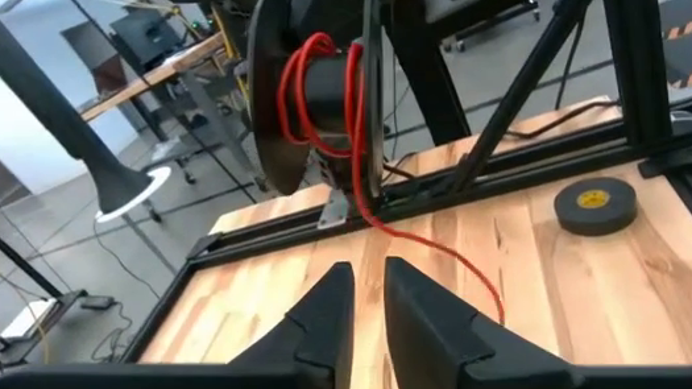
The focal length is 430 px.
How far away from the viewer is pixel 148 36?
141.58 inches

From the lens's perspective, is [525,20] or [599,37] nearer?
[599,37]

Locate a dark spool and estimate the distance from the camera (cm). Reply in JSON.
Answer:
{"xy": [261, 108], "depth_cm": 13.2}

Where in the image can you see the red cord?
(302, 89)

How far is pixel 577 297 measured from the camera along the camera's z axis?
0.399 metres

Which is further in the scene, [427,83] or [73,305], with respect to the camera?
[73,305]

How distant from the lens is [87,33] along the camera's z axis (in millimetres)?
4175

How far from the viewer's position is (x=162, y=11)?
3643 millimetres

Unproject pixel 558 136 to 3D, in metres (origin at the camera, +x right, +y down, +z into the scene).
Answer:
(0.284, -0.077, 0.580)

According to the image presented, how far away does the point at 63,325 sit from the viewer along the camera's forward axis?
2.595 metres

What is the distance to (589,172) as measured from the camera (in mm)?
521

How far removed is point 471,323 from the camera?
0.230 feet

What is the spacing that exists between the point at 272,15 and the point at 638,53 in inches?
17.48

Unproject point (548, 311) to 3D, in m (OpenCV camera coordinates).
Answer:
(0.189, 0.110, 0.399)

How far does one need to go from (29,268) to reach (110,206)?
1261 millimetres

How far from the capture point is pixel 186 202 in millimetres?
3337

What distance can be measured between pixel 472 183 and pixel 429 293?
1.713 feet

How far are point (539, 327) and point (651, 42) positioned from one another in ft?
0.995

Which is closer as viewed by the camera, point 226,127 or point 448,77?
point 448,77
